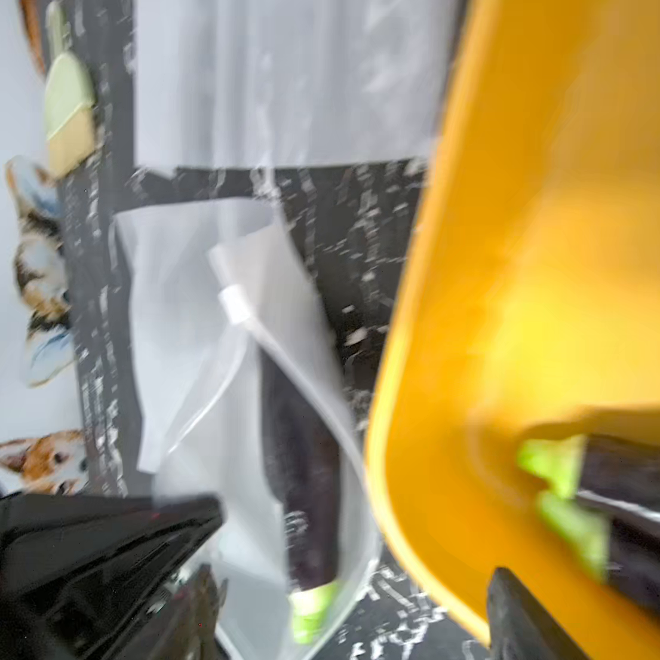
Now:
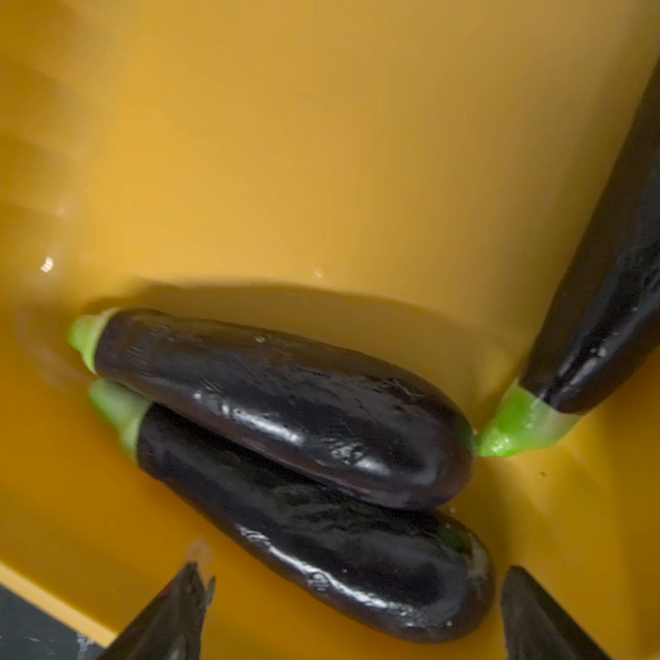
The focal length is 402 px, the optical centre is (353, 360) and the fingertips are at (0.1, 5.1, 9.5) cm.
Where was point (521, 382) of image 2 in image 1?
out of view
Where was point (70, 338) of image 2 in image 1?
[523, 461]
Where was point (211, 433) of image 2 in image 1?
out of view
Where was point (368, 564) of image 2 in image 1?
out of view
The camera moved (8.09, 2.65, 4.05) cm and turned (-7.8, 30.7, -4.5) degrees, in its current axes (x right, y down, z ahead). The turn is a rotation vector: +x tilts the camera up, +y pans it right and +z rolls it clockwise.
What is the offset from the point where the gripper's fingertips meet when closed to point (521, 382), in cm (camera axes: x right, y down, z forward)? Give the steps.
Match in image 1: out of view, so can't triangulate
Estimated depth ≈ 12.6 cm
Right of the camera = (x − centre x) × depth / focal length = (521 − 353) × 12.6 / 402 = 5.3 cm
Down from the camera = (y − centre y) × depth / focal length = (382 − 360) × 12.6 / 402 = 0.7 cm
From the fingertips = (right, down, depth) − fingertips = (5.3, 0.7, 12.6) − (0.1, 5.1, 9.5) = (5.2, -4.4, 3.1) cm
Between the fingers? no
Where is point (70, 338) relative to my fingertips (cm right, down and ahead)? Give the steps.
Match in image 1: (523, 461)
Lens distortion: small
Without the rotation = (523, 461) rotated by (7.8, -30.7, 4.5) degrees = (291, 402)
Parallax in x = 291 − 70 = 221 px
Pixels from centre = 291 − 353 = -62 px
Depth = (focal length × move right − pixels from centre × move ahead) / parallax = (402 × 8.09 − (-62) × 4.05) / 221 = (3252.18 − (-251.1)) / 221 = 3503.28 / 221 = 15.9 cm
Right of the camera = (x − centre x) × depth / focal length = (70 − 353) × 15.9 / 402 = -11.2 cm
Down from the camera = (y − centre y) × depth / focal length = (338 − 360) × 15.9 / 402 = -0.9 cm
From the fingertips = (right, down, depth) − fingertips = (-11.2, -0.9, 15.9) − (0.1, 5.1, 9.5) = (-11.3, -6.0, 6.4) cm
Between the fingers? no
